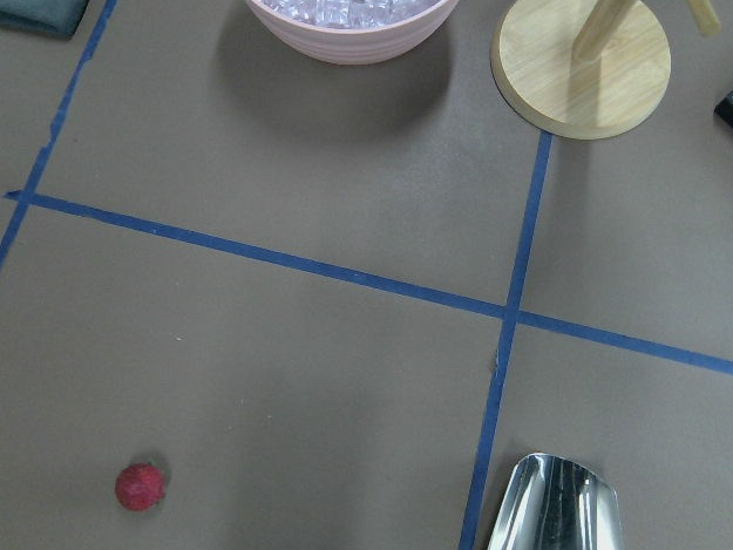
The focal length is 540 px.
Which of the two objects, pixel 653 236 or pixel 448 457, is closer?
pixel 448 457

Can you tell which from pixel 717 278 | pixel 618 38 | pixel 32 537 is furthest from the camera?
pixel 618 38

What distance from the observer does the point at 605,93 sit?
44.7 centimetres

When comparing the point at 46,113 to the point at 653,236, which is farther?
the point at 46,113

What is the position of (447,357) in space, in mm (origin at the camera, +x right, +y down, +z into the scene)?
(61, 62, 410)

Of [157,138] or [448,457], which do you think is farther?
[157,138]

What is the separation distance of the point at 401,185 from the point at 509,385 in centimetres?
17.7

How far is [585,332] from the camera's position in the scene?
1.356ft

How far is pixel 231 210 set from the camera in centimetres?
43.7

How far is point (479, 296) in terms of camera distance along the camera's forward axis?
0.420 meters

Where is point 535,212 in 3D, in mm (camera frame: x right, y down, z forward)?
(136, -50, 436)

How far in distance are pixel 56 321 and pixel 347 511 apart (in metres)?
0.263

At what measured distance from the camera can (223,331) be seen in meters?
0.415

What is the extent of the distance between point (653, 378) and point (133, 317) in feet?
1.303

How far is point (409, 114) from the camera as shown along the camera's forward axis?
1.499 ft

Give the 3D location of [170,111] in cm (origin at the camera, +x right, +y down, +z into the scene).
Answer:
(-16.6, -13.8, 45.9)

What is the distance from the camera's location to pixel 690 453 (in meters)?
0.393

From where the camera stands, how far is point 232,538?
15.02 inches

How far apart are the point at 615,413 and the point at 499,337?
10.0cm

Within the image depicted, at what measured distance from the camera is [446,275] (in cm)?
42.4

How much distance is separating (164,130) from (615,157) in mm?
375

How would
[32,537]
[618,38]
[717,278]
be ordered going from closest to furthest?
[32,537] < [717,278] < [618,38]

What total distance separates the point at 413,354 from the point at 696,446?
0.215 metres
